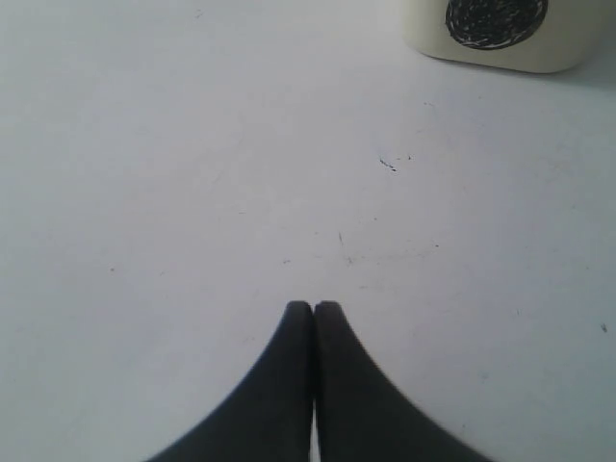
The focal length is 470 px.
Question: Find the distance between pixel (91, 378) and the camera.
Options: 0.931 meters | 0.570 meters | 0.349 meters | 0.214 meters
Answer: 0.214 meters

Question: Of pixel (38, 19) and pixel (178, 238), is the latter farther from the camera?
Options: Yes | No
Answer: No

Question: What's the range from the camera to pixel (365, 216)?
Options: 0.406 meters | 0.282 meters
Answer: 0.282 meters

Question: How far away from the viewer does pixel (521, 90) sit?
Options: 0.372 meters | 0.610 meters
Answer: 0.372 meters

